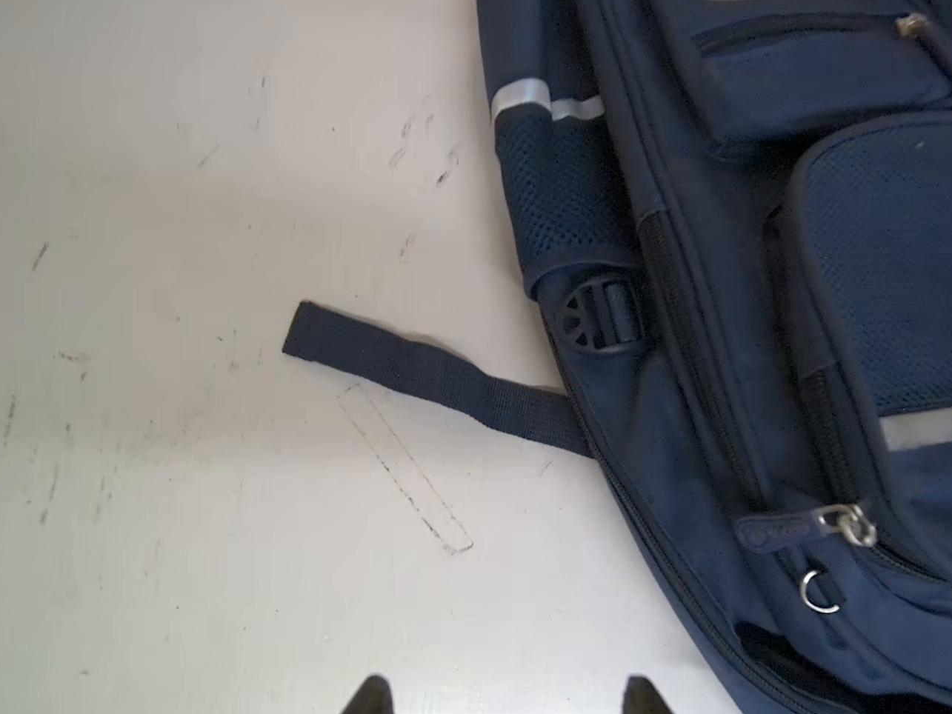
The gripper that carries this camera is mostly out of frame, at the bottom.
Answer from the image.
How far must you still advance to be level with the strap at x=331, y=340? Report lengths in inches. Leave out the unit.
6.3
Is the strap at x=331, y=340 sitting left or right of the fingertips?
left
